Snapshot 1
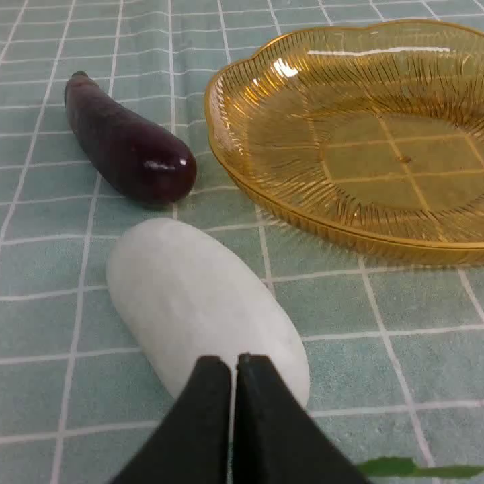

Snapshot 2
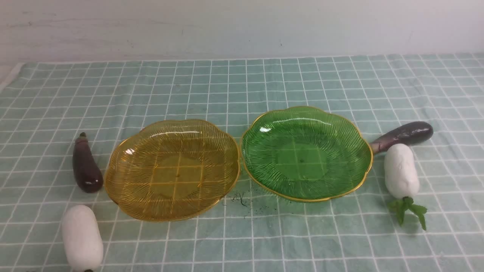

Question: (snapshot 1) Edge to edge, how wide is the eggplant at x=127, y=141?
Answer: 40 millimetres

